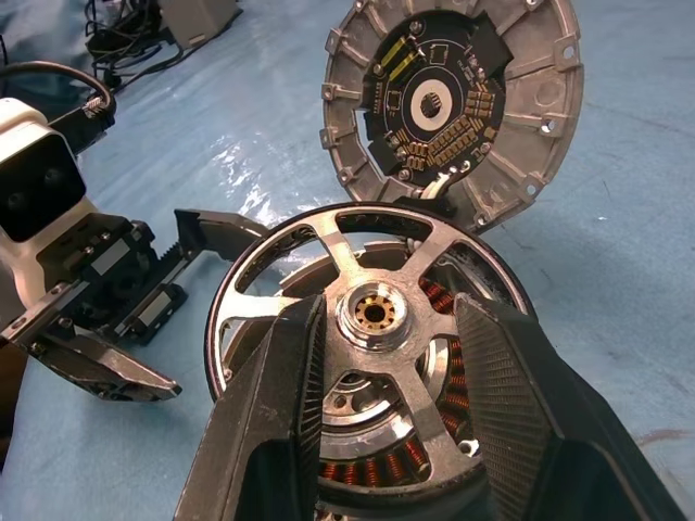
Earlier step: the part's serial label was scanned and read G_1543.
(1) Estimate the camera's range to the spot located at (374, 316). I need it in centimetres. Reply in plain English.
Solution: The z-distance from the camera to the spot located at (374, 316) is 10.3 cm.
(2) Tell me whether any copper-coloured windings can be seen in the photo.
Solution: Yes, copper-coloured windings are visible.
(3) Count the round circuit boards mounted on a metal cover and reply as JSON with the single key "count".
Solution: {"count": 1}
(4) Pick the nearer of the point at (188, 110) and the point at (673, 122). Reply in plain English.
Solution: The nearer to the camera, of the point at (188, 110) and the point at (673, 122), is the point at (673, 122).
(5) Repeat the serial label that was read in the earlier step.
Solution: G_1543
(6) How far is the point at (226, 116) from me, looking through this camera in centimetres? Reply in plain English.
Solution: The camera depth at the point at (226, 116) is 45.0 cm.
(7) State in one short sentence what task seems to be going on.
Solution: Robot grippers seem to be assembling or taking apart an electric motor.
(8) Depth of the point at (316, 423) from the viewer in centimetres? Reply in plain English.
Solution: In this image, the depth of the point at (316, 423) is roughly 7.1 cm.
